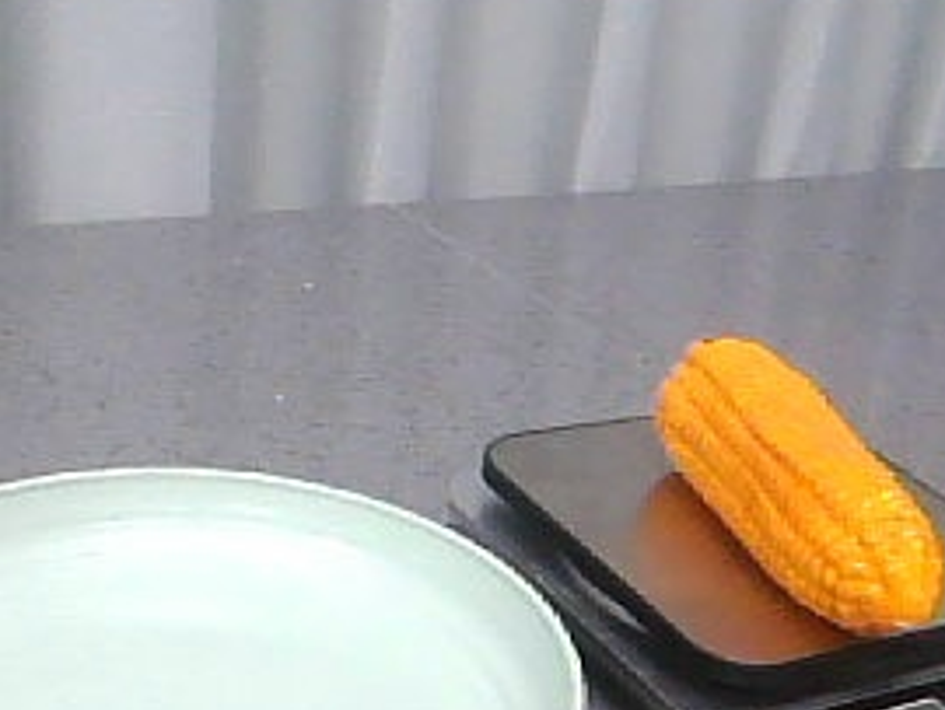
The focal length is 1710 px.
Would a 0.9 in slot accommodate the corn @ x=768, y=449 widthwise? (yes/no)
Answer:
no
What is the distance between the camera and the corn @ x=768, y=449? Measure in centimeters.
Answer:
Somewhere near 48.8 cm.
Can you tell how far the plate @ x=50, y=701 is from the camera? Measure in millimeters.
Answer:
Estimated at 437 mm.
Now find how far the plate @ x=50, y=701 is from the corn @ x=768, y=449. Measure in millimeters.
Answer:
roughly 206 mm
